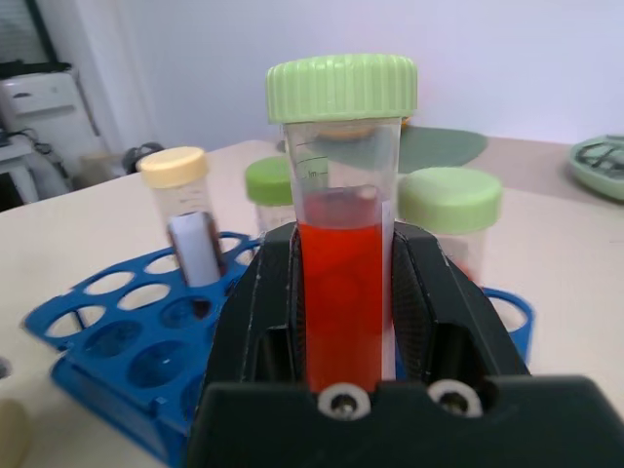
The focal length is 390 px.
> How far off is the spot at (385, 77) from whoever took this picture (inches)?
The depth is 2.8 inches.
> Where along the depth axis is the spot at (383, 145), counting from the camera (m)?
I'd estimate 0.080 meters.
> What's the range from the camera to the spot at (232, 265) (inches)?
Looks like 9.2 inches.
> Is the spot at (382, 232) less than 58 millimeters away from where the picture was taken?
No
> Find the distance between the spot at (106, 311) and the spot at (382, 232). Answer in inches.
It's about 6.8 inches.
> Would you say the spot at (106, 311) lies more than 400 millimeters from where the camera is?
No
